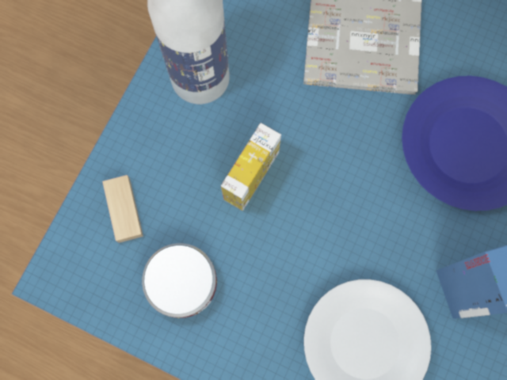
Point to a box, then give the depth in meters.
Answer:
(251, 166), 0.722 meters

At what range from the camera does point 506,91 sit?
803 millimetres

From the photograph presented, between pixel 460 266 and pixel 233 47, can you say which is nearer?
pixel 460 266

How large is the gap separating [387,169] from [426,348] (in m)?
0.221

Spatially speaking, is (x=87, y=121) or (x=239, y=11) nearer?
(x=239, y=11)

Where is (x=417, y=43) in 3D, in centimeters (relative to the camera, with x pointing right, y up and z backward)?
(21.2, 19.1, -82.6)

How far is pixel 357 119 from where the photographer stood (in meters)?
0.813

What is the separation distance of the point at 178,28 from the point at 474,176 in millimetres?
411

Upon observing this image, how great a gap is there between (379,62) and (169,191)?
1.032 feet

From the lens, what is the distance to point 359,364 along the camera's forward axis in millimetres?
739

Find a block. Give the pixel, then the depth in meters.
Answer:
(123, 209), 0.769 meters

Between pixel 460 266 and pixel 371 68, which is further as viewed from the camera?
pixel 371 68

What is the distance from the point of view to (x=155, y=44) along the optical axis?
83.7 centimetres

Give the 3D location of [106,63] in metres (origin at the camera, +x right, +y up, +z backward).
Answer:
(-0.364, 0.313, -1.575)

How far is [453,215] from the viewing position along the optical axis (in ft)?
2.572

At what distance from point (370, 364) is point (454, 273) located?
0.144 m

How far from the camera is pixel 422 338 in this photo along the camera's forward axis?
2.405 feet

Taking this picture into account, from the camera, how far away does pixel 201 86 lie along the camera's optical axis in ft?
2.505

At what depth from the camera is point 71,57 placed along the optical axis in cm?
157.9
